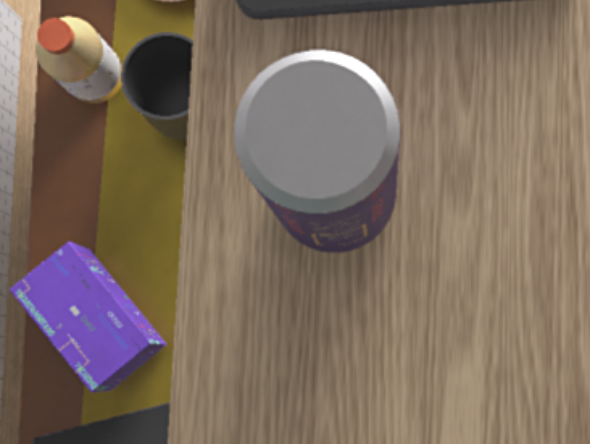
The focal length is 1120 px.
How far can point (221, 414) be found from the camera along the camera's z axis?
1.580 ft

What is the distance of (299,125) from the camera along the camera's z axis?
35.8 cm

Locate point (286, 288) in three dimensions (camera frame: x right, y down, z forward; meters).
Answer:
(-0.004, 0.028, 0.486)

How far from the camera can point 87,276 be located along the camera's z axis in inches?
41.85

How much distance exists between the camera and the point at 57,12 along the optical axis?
1176 millimetres

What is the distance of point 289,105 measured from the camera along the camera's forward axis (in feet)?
1.18

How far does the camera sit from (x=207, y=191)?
0.49 m

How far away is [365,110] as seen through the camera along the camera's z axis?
0.36 m

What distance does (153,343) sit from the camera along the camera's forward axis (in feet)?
3.49

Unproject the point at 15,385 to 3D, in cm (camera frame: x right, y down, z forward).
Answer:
(-44.6, 26.1, 188.0)
